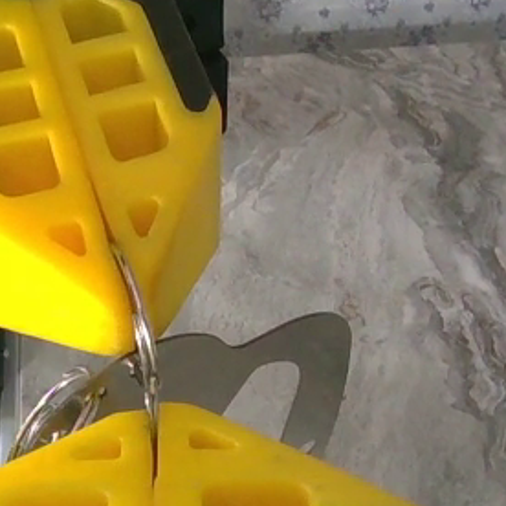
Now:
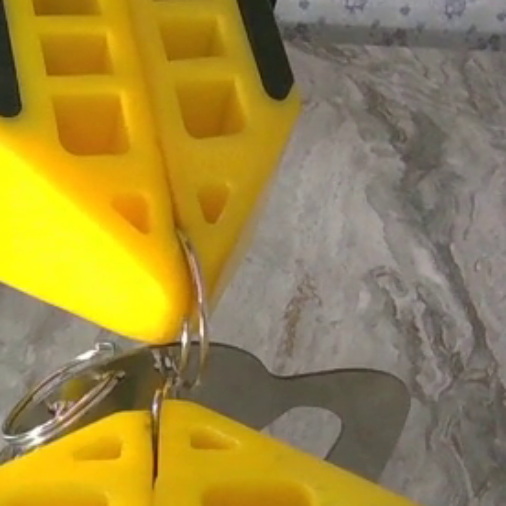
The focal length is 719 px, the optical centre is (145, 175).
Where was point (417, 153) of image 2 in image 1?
[452, 154]
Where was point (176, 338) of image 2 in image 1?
moved
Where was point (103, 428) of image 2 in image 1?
on the gripper
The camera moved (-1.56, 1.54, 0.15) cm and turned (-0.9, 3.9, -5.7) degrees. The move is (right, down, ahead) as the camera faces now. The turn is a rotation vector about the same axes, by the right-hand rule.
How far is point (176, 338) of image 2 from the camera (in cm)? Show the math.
In image 1: it moved, so can't triangulate
Depth by eye ≈ 10.1 cm
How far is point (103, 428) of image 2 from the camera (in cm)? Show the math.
In image 1: it moves with the camera, so can't triangulate
Depth by eye ≈ 8.5 cm
